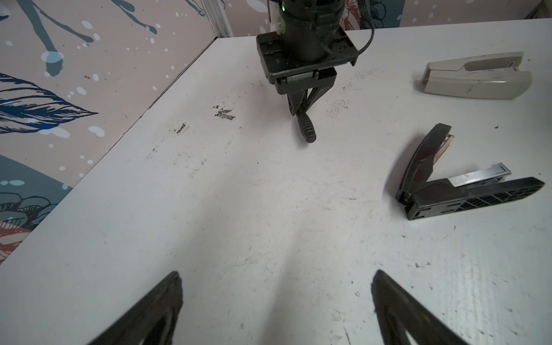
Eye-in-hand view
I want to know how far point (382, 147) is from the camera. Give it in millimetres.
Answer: About 253 mm.
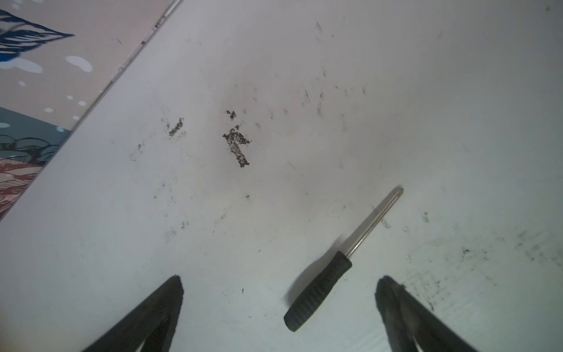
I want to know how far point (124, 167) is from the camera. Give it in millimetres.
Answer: About 270 mm.
